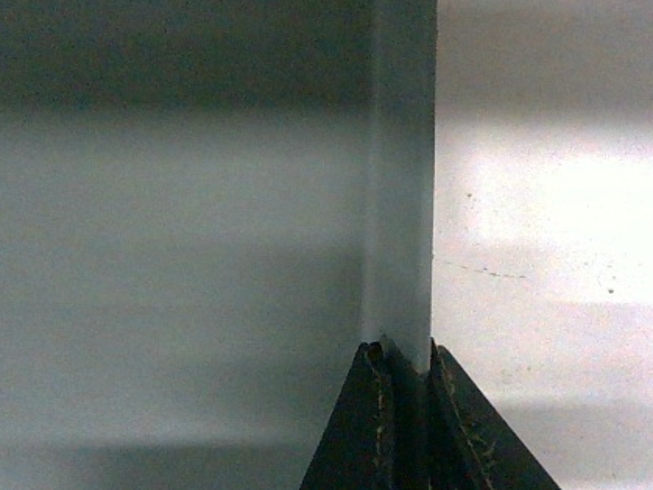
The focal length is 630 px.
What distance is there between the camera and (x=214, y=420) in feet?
0.362

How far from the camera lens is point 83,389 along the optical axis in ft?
0.360

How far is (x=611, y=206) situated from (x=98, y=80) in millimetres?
99

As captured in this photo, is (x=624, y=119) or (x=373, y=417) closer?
(x=373, y=417)

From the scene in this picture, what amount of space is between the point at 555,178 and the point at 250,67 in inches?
2.39

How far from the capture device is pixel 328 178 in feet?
0.375

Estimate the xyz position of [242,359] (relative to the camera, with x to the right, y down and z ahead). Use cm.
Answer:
(-1.5, 2.0, 11.1)

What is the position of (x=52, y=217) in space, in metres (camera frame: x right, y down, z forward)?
(-0.050, -0.005, 0.116)

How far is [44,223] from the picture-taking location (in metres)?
0.116

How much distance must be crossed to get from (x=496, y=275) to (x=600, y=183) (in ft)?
0.089

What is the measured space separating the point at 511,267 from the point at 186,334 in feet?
0.193

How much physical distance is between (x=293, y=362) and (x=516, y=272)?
0.140 feet

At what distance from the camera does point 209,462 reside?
110 mm

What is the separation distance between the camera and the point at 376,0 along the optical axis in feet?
0.381

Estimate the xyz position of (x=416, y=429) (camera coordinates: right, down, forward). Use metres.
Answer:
(0.013, 0.026, 0.087)

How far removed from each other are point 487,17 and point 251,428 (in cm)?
8.6

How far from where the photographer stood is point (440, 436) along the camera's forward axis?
0.086 meters

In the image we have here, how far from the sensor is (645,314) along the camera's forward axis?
0.112 meters

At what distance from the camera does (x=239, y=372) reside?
0.111m
